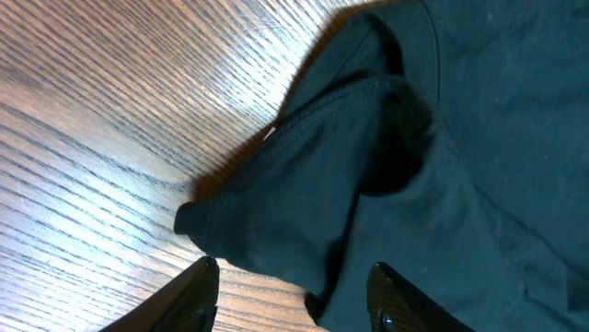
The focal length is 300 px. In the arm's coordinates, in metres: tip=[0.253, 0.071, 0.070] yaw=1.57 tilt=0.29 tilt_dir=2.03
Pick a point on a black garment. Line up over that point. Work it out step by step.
Black garment: pixel (416, 171)
Spot straight below the gripper: (260, 191)
Gap right in the picture ≈ 0.086 m
Gap up in the picture ≈ 0.007 m
Picture right, in the arm's axes = (cos(yaw), sin(yaw)) = (cos(1.57), sin(1.57)) = (0.001, 1.000)
Picture up, in the arm's axes = (-sin(yaw), cos(yaw)) = (-1.000, 0.001)
Move = gap right · picture right + gap up · picture up = 0.086 · (0.001, 1.000) + 0.007 · (-1.000, 0.001) = (-0.007, 0.086) m
New position = tip + move = (0.253, 0.071) + (-0.007, 0.086) = (0.246, 0.157) m
Distance to move = √((-0.007)² + 0.086²) = 0.086 m
Lined up already (within 0.02 m)? 0.086 ≥ 0.02, so no
